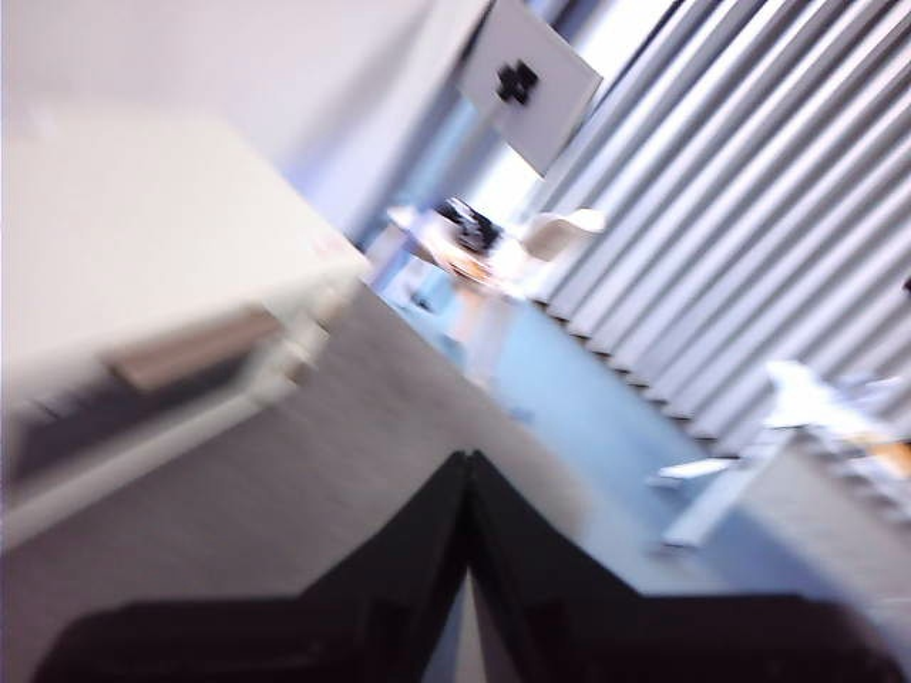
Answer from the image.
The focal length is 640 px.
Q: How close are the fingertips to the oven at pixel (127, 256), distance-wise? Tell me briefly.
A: The gap is 371 mm.
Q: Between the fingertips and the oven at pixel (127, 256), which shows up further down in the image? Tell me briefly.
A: The fingertips are further down in the image.
